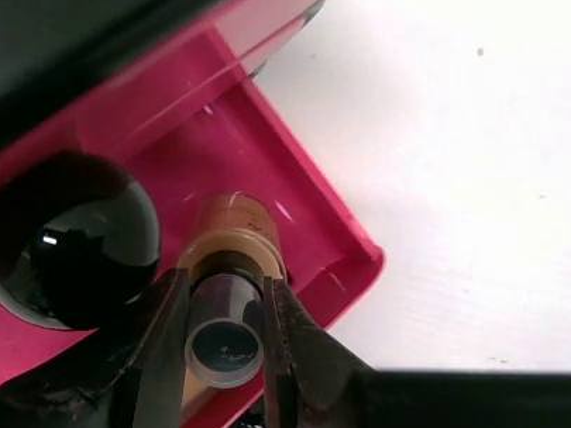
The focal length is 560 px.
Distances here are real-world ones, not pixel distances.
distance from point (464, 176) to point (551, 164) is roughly 0.057 meters
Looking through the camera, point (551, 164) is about 0.316 meters away.
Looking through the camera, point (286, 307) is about 0.116 meters away.
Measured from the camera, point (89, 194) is 0.085 meters away.
